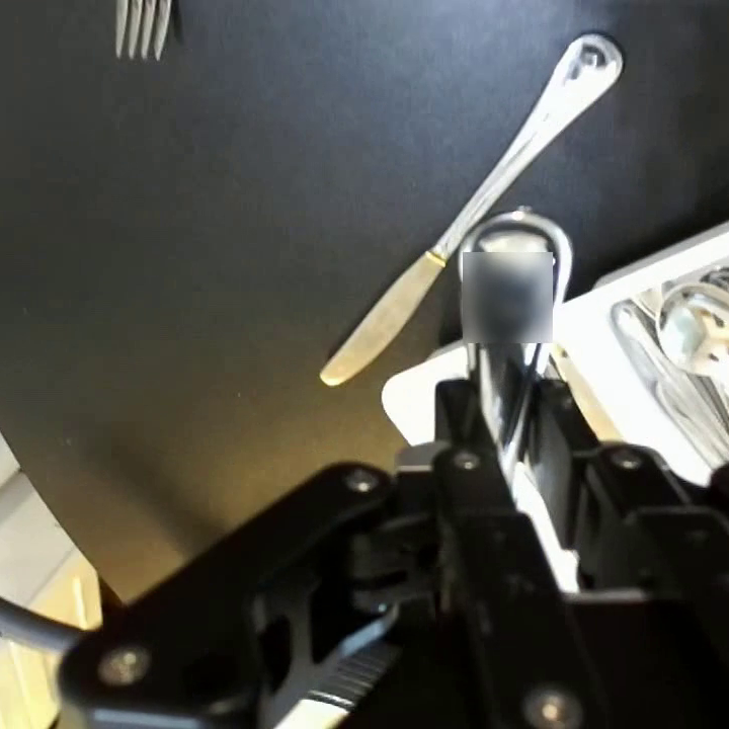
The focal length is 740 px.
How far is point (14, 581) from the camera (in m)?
1.506
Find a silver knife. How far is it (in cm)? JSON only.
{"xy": [588, 69], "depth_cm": 29.3}
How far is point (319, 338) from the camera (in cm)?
40.9
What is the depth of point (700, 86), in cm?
28.7
